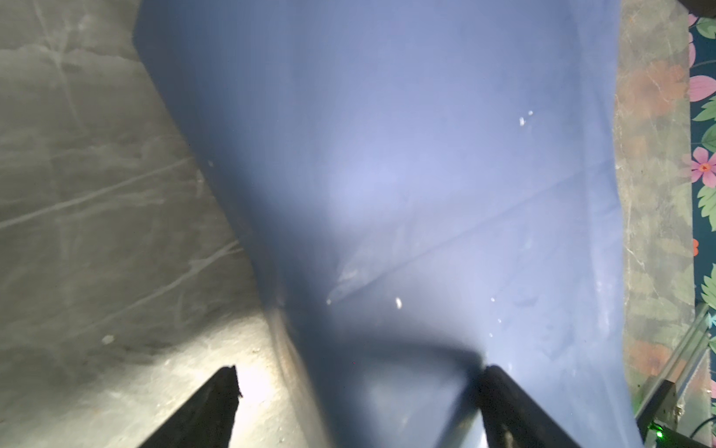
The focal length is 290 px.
**Question:** Guess how far pixel 700,0 is from the lens. No need to be exact. Reply in plain English.
**Answer:** Its depth is about 0.16 m.

**Question:** Guess how far pixel 702,322 is from the lens. No need to be exact. Reply in plain English.
**Answer:** Its depth is about 0.50 m.

**Question:** Guess how far pixel 696,238 is from the lens. No need to be exact. Reply in plain English.
**Answer:** Its depth is about 0.50 m.

**Question:** Guess how far pixel 577,23 is from the lens. No need to be exact. Reply in plain English.
**Answer:** Its depth is about 0.08 m.

**Question:** Guess how far pixel 110,230 is from the lens. No need to be exact. Reply in plain English.
**Answer:** Its depth is about 0.10 m.

